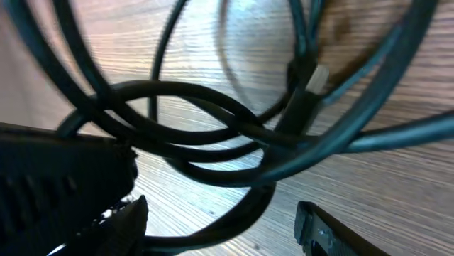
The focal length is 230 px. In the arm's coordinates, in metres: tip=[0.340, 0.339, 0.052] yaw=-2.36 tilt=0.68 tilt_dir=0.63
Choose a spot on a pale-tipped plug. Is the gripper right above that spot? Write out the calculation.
Pale-tipped plug: at (312, 89)
Spot straight below the gripper: (224, 212)
Offset right in the image: about 0.014 m
Offset up in the image: about 0.045 m
Image right, in the arm's axes = (cos(yaw), sin(yaw)) = (cos(-2.36), sin(-2.36)) = (-0.710, -0.704)
Image up, in the arm's axes = (-sin(yaw), cos(yaw)) = (0.704, -0.710)
Move = offset right * image right + offset up * image up = 0.014 * (-0.710, -0.704) + 0.045 * (0.704, -0.710) = (0.022, -0.042) m
Target = tip + move = (0.340, 0.339) + (0.022, -0.042) = (0.362, 0.297) m
Distance to move = sqrt(0.022^2 + (-0.042)^2) = 0.047 m
Lined up (within 0.02 m)? 0.047 >= 0.02, so no
